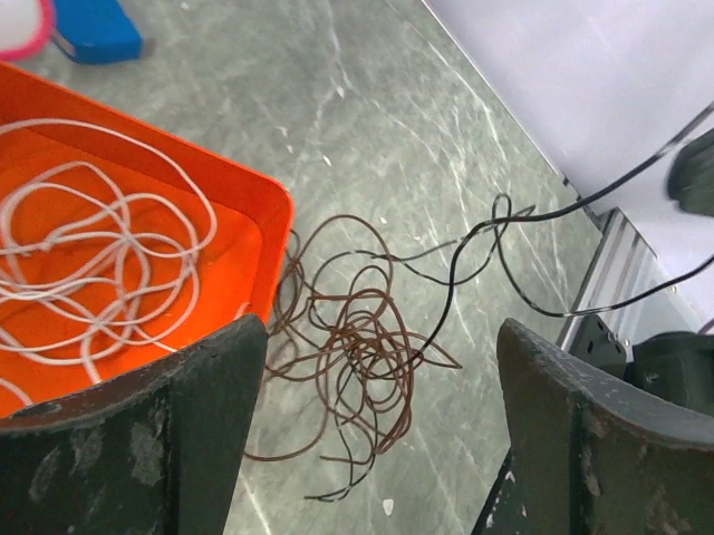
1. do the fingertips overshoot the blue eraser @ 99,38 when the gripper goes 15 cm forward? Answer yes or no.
no
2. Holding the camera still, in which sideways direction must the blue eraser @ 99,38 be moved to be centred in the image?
right
